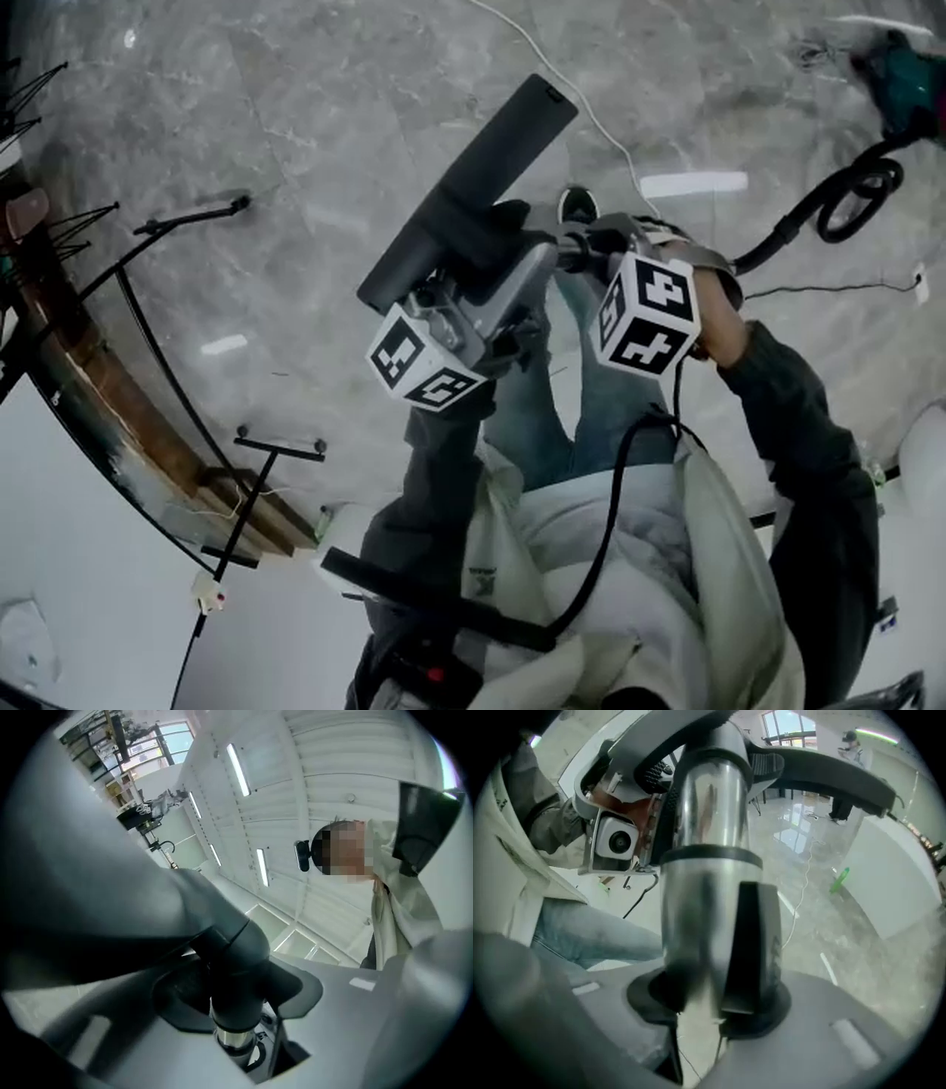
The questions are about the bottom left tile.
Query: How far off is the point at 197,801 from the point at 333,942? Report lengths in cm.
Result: 718 cm.
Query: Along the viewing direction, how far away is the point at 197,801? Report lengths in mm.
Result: 3906 mm.
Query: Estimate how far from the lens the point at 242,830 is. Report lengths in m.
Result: 3.04 m.
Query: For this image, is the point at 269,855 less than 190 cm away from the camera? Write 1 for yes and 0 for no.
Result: 0
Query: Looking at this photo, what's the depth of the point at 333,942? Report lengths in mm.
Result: 2338 mm.
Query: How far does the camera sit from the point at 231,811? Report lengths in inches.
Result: 113 in.
